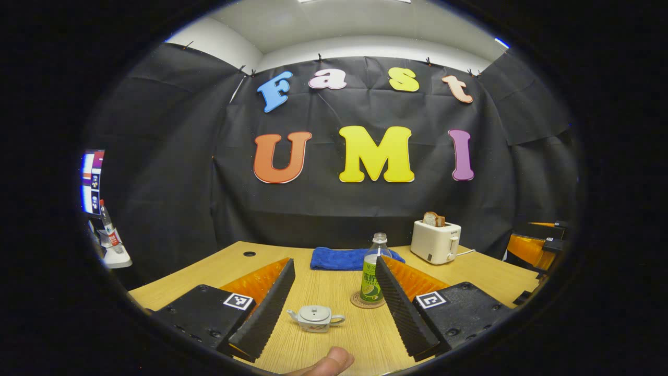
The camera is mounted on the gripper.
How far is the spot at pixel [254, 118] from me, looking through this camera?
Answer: 82.4 cm.
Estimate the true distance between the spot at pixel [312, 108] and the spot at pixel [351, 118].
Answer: 23.1 cm.
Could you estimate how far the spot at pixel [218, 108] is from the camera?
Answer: 74.8 cm.
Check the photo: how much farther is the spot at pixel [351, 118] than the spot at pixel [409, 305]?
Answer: 68.9 cm.
